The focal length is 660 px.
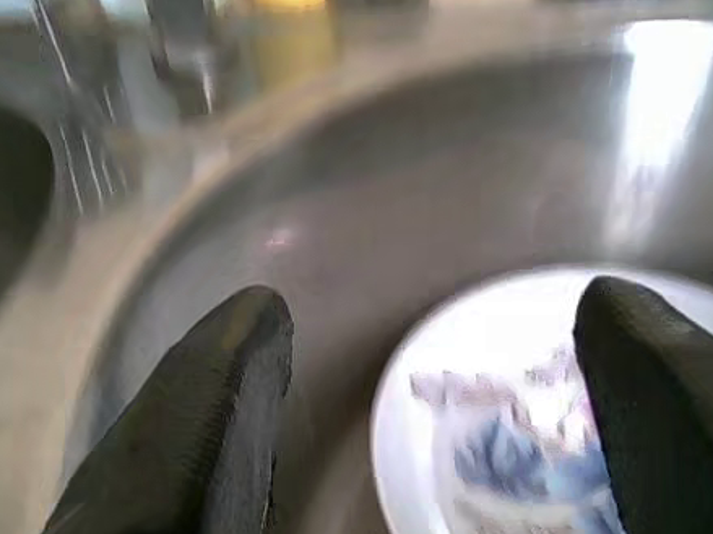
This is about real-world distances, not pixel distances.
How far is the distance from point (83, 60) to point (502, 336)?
0.239 metres

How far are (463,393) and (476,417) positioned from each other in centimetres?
1.2

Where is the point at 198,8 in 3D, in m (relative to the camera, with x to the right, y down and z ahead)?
(-0.075, -0.123, 0.313)

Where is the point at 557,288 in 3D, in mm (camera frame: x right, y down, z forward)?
(97, 10, 314)

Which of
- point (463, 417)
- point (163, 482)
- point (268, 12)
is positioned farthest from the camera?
point (268, 12)

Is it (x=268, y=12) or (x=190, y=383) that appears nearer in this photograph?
(x=190, y=383)

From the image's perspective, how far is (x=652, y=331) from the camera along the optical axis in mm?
77

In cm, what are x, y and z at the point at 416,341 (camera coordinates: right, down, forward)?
(2.6, 3.2, 28.4)

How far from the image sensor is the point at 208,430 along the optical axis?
0.066m

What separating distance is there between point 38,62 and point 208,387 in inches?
12.13

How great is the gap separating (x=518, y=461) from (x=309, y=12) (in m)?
0.266

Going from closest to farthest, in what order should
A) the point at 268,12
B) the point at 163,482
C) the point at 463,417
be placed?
the point at 163,482 → the point at 463,417 → the point at 268,12

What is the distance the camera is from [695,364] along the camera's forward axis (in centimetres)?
6.9

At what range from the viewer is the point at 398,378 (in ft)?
0.880

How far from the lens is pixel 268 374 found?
84 mm

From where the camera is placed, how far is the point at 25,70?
32.2 cm

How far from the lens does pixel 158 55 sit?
318 mm

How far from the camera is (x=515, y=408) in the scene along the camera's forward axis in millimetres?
265

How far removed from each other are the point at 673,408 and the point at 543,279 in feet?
0.843

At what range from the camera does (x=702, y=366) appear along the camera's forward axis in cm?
6.9

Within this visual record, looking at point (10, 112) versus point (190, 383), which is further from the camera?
point (10, 112)

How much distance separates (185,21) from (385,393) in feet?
0.649
